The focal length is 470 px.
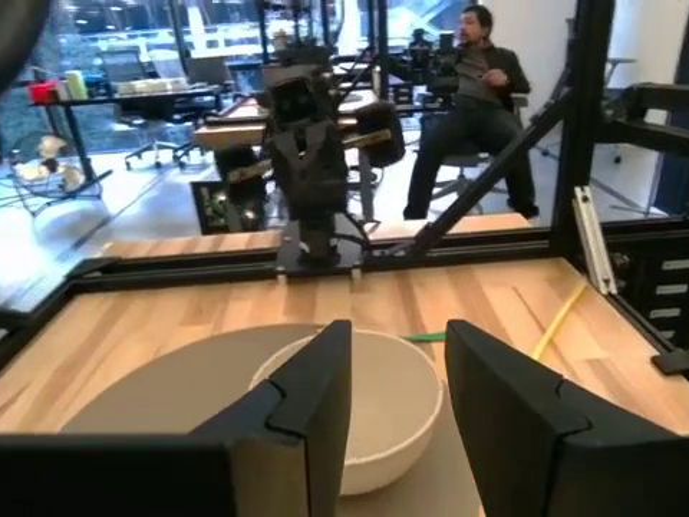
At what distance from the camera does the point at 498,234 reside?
2.394 ft

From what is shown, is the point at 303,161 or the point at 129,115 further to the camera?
the point at 129,115

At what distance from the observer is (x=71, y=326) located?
2.036 ft

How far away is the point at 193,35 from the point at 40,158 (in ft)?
5.640

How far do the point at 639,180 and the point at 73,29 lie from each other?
15.413 ft

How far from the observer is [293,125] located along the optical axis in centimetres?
49.4

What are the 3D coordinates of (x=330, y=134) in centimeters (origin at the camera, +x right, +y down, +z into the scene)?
(-1.4, -12.7, 47.9)

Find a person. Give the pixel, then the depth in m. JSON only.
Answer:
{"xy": [472, 86], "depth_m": 2.109}

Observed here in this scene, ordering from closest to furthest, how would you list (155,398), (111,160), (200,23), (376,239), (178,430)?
(178,430)
(155,398)
(376,239)
(200,23)
(111,160)

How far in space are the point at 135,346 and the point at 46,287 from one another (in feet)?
8.119

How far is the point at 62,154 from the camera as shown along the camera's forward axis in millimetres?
4289

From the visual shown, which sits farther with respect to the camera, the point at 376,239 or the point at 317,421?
the point at 376,239

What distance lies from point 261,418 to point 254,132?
1928 millimetres

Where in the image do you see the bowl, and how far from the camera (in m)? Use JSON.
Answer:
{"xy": [398, 417], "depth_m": 0.375}

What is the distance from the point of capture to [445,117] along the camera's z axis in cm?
214.5

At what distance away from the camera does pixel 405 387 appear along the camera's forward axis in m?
0.381

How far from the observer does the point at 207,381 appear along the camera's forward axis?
0.495 meters

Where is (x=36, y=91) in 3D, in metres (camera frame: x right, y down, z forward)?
(-2.596, -1.410, 3.976)

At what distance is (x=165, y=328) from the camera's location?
598 mm
